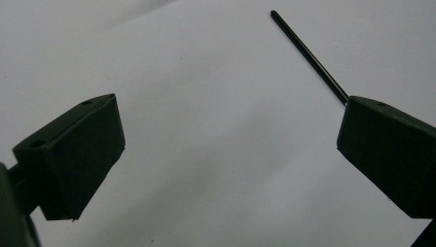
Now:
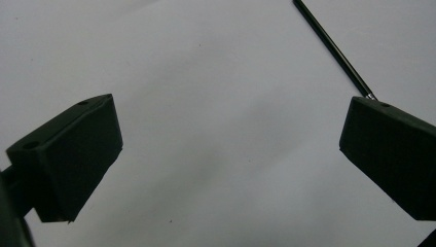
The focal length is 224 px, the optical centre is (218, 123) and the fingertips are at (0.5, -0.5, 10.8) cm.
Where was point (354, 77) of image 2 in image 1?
[334, 87]
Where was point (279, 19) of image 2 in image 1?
[258, 32]
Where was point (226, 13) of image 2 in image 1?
[208, 28]
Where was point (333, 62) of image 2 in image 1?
[314, 74]
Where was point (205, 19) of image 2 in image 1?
[187, 33]
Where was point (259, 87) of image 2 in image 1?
[244, 100]
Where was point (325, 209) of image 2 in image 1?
[320, 218]
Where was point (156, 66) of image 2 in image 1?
[138, 80]
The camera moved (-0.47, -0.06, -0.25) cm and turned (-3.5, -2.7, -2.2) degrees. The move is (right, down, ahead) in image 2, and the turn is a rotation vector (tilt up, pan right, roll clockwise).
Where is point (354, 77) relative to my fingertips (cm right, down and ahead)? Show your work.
Same point in image 1: (334, 87)
Lens distortion: small
With the camera's turn undone = (334, 87) rotated by (3.5, 2.7, 2.2) degrees = (351, 77)
Shift in x = 351 - 354 = -3 px, too small to triangulate
Estimated depth ~ 18.5 cm
Right of the camera ~ 11.4 cm
Down from the camera ~ -3.8 cm
Offset = (right, down, depth) - fingertips = (11.4, -3.8, 18.5) - (0.5, -0.5, 10.8) = (10.9, -3.3, 7.7) cm
Would the fingertips close on that exact spot? no
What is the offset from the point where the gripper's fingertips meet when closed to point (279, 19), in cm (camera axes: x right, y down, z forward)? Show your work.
Same point in image 1: (258, 32)
Lens distortion: small
With the camera's turn undone = (258, 32) rotated by (3.5, 2.7, 2.2) degrees = (274, 16)
Shift in x = 274 - 279 = -5 px, too small to triangulate
Estimated depth ~ 20.6 cm
Right of the camera ~ 5.7 cm
Down from the camera ~ -9.7 cm
Offset = (right, down, depth) - fingertips = (5.7, -9.7, 20.6) - (0.5, -0.5, 10.8) = (5.2, -9.2, 9.8) cm
Would the fingertips close on that exact spot? no
